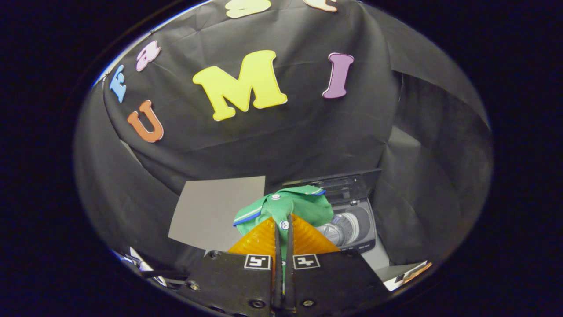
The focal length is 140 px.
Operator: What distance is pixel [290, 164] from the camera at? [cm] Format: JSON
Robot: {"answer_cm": 93.6}
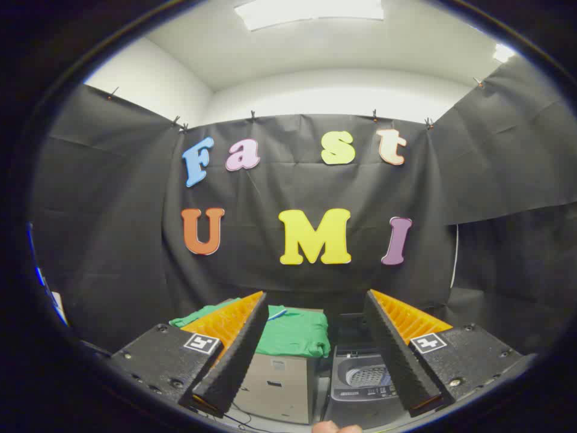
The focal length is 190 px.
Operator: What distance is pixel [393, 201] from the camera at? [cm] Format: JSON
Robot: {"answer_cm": 89.8}
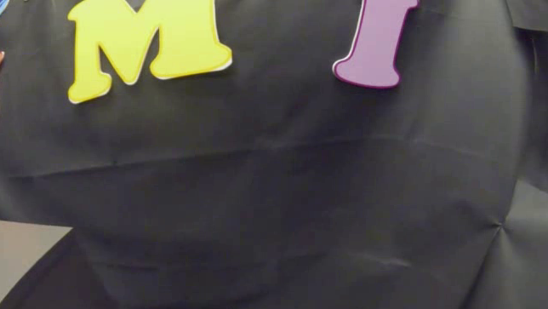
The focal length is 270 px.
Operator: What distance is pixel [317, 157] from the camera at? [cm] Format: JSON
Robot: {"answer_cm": 44.8}
